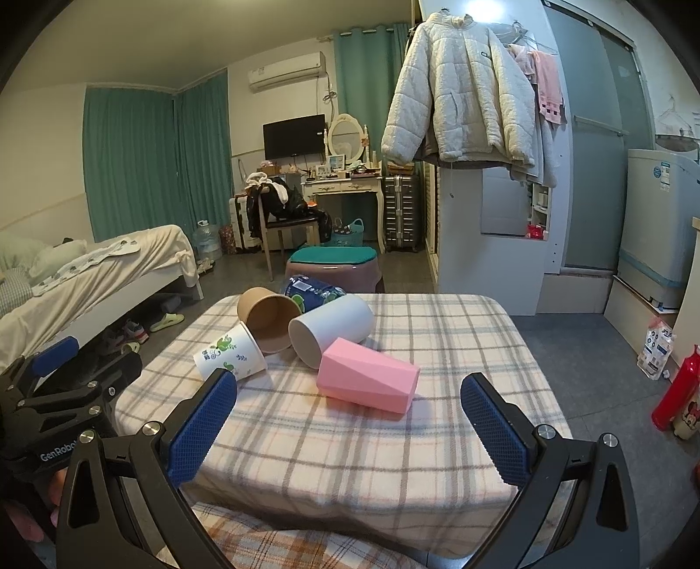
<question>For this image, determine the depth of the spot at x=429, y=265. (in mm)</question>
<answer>2071 mm</answer>
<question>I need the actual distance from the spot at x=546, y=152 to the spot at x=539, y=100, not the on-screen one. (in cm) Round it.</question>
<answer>25 cm</answer>
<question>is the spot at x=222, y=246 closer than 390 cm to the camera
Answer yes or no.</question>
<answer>yes</answer>
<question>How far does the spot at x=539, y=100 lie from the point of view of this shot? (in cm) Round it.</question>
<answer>73 cm</answer>
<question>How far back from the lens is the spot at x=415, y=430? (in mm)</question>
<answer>240 mm</answer>
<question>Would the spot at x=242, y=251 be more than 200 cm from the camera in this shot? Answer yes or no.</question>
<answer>yes</answer>
